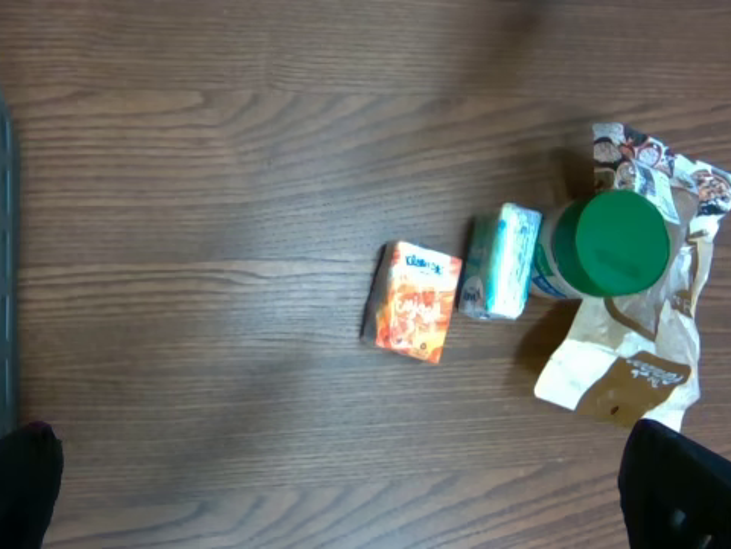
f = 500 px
Query: how far away is the pale green packet from the camera in this shot
Result: 324 mm
Query: Could you tell me the width of the round green lid?
Result: 68 mm
Query: Estimate the physical length of the pale green packet from the picture.
Result: 77 mm
